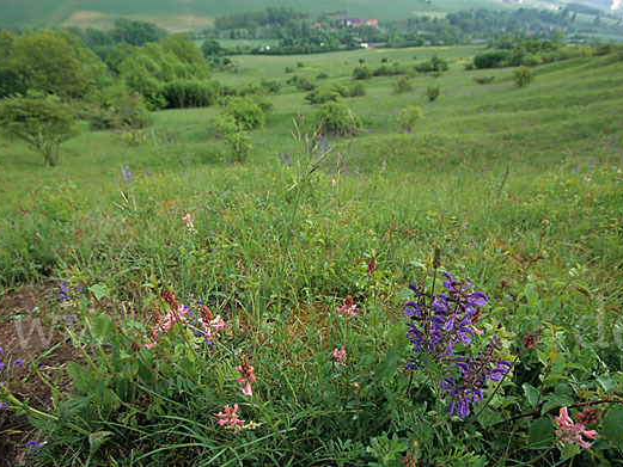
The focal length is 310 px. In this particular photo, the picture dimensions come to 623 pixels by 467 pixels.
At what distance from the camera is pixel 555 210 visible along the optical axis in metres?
3.84

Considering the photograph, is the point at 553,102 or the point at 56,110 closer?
the point at 553,102

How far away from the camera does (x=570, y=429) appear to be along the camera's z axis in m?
1.03

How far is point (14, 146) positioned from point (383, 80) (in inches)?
2334

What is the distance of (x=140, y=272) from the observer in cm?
262

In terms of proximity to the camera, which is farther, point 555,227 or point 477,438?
point 555,227

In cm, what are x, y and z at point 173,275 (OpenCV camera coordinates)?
(-111, 34, 253)

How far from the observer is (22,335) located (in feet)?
7.06

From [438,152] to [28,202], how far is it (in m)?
18.0

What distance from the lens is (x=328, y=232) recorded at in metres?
2.88

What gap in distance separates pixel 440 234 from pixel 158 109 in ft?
215

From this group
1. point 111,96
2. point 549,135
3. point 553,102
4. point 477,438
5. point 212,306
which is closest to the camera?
point 477,438

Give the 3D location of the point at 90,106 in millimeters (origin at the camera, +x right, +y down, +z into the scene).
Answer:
(-33268, -19172, 47767)

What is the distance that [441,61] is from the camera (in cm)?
6606

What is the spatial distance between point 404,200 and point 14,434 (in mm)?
4342

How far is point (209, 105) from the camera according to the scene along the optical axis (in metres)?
59.4

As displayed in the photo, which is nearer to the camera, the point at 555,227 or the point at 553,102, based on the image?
the point at 555,227

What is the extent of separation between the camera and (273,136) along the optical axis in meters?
30.9

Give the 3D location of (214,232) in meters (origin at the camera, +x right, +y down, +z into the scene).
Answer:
(-0.93, -0.01, 3.01)

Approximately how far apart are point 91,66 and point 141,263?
88.5m

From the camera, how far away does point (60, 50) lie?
55132 millimetres

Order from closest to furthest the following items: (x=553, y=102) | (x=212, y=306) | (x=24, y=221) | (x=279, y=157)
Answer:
1. (x=212, y=306)
2. (x=24, y=221)
3. (x=279, y=157)
4. (x=553, y=102)

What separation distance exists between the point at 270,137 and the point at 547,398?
3075 cm
